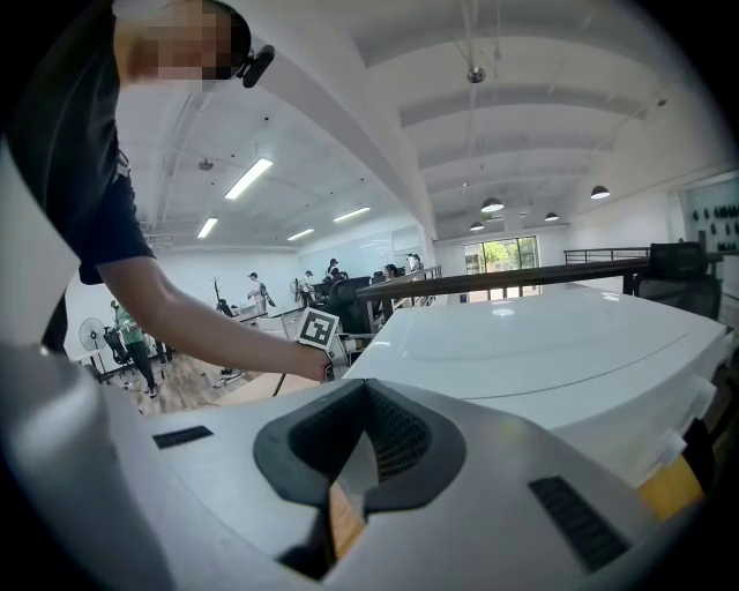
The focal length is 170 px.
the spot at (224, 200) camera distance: 3.5 m
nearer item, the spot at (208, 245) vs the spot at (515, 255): the spot at (208, 245)
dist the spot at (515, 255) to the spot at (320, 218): 7.5 m
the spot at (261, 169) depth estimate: 1.9 m
